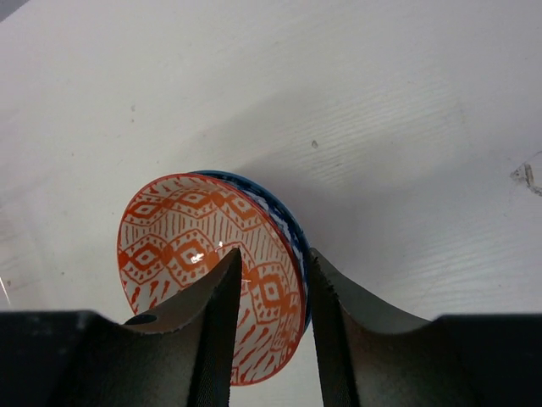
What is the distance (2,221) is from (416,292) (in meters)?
0.361

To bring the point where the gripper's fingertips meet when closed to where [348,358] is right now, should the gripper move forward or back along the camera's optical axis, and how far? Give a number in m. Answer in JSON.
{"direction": "back", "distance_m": 0.085}

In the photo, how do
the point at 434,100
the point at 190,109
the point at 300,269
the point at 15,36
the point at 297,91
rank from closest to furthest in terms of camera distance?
the point at 300,269, the point at 434,100, the point at 297,91, the point at 190,109, the point at 15,36

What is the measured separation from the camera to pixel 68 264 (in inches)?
11.51

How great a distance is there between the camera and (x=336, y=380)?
7.7 cm

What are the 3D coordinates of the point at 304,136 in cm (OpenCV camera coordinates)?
(1.7, -4.7, 21.9)

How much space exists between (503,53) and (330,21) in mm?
100

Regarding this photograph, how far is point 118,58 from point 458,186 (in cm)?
25.4

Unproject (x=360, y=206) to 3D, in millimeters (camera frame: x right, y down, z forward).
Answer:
(53, -2, 214)

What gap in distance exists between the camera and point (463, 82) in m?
0.189

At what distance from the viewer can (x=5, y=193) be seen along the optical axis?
30.2 cm

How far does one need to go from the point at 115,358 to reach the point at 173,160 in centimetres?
22.3

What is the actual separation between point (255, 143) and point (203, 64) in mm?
67

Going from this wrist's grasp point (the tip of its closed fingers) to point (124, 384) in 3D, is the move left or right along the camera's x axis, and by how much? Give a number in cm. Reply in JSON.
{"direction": "left", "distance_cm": 1.8}

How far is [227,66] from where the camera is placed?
227mm

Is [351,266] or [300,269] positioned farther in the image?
[351,266]

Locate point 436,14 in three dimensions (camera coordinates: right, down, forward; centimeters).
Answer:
(9.1, -11.1, 18.8)

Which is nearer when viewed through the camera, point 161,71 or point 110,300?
point 161,71

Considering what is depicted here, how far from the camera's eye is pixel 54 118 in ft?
0.901

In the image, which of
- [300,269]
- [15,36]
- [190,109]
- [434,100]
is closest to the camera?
[300,269]

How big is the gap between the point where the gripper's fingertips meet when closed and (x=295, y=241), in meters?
0.010

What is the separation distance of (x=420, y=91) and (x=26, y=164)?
32.1 cm

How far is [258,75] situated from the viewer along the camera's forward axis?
222mm

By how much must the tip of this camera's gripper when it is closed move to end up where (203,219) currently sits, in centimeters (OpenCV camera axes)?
(-4.5, -1.1, 6.1)

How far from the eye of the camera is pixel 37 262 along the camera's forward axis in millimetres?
302

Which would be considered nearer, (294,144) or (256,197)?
(256,197)

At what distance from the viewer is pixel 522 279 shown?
194 millimetres
